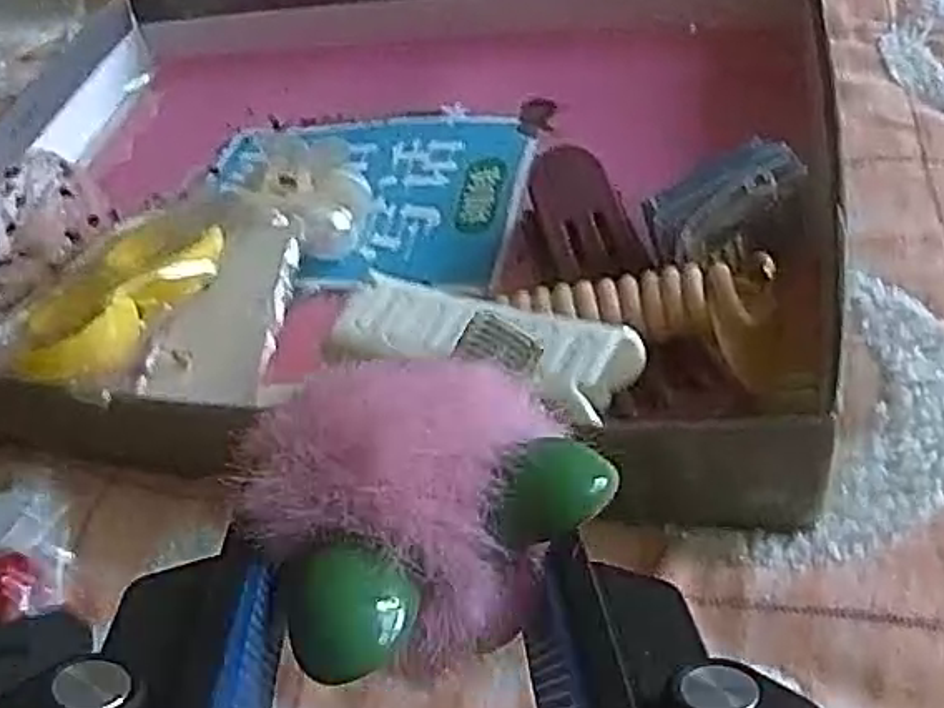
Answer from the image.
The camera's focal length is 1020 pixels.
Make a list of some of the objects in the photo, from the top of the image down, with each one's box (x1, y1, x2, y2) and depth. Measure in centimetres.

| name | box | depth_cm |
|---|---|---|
| blue packet | [213, 111, 533, 294] | 33.8 |
| yellow hair claw clip | [13, 218, 224, 384] | 26.1 |
| wooden massage roller | [500, 253, 784, 394] | 24.1 |

